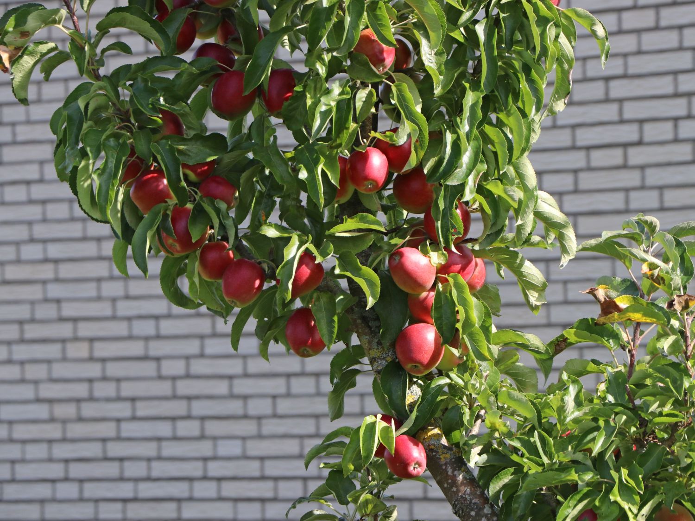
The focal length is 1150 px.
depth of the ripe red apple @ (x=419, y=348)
1.46 m

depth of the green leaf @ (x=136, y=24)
1.45 m

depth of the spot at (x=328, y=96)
1.39 m

